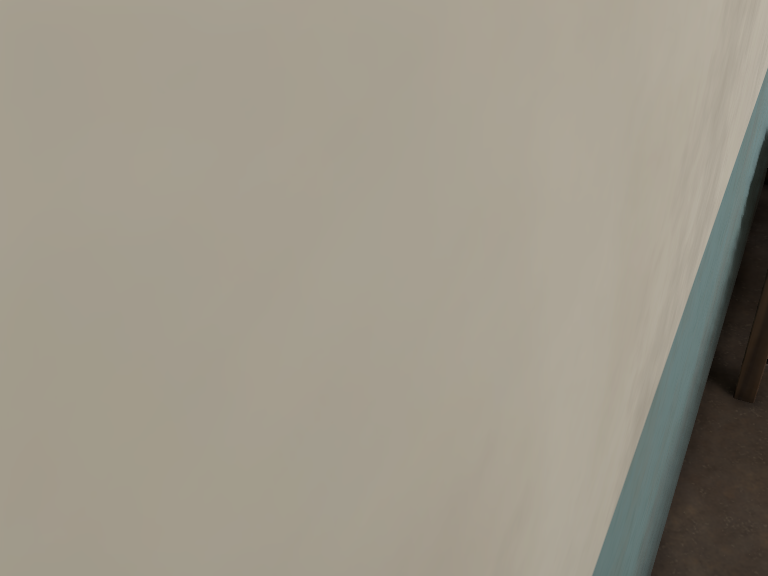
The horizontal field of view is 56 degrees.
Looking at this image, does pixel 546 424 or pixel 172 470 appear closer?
pixel 172 470

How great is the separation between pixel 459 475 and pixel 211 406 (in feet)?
0.353

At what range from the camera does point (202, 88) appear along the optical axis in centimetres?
7.4

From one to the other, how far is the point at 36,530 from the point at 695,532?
177.8 cm

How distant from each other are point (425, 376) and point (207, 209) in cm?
7.8

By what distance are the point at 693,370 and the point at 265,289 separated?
116.6 cm

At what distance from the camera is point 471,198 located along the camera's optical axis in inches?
5.73

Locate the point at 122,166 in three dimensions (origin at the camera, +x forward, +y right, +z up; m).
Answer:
(0.067, -0.025, 0.011)

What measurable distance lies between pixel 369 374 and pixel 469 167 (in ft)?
0.154

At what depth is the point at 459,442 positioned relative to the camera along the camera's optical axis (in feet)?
0.575

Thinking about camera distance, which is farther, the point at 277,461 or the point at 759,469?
the point at 759,469

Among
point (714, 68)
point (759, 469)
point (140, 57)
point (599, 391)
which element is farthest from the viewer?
point (759, 469)

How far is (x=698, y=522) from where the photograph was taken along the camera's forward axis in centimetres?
161.8

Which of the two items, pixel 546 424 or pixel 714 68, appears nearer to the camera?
pixel 546 424

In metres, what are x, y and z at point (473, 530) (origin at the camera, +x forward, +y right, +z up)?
(0.205, 0.026, -0.069)

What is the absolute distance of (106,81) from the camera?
0.208 feet

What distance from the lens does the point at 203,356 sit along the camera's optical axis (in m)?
0.084

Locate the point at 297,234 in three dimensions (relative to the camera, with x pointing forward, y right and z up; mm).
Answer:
(95, -11, 7)

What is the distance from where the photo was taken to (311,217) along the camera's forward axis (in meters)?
0.097

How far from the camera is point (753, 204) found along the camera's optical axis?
6.465 feet

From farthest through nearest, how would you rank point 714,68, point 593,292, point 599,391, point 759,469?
point 759,469 > point 714,68 > point 599,391 > point 593,292

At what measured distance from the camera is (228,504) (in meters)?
0.095
